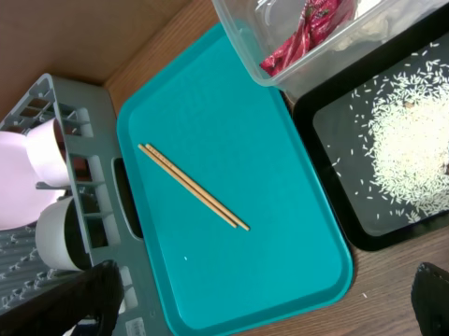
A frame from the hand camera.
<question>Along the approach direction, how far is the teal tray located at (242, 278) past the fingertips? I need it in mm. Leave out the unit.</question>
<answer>239</answer>
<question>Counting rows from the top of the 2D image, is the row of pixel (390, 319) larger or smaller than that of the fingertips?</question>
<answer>Larger.</answer>
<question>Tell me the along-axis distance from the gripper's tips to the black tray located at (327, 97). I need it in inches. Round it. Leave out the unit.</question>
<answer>12</answer>
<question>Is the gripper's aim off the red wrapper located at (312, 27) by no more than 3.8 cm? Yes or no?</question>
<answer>No.</answer>
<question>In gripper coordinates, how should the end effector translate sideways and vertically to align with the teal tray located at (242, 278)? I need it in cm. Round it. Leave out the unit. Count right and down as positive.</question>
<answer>-3, 24</answer>
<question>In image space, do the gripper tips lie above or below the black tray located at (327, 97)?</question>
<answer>Below.</answer>
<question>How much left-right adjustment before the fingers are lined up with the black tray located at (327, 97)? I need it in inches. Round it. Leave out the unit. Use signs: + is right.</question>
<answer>3</answer>
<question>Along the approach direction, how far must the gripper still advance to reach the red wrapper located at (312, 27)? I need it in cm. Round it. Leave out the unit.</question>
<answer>28</answer>
